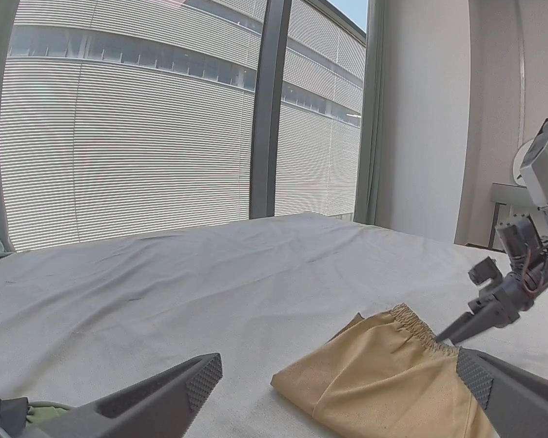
I'd like the distance from the camera to the spot at pixel [511, 289]. (Unit: cm) Roughly is fine. Don't use digits.
Twenty-three centimetres.
Estimate how far from the lens the spot at pixel [244, 295] is. (Unit: cm) Roughly is fine. Don't use digits.
Fifty-six centimetres.
What's the depth to the spot at pixel [324, 126], in cm? Roughly is fine. Don't use digits.
One hundred eighty-four centimetres.
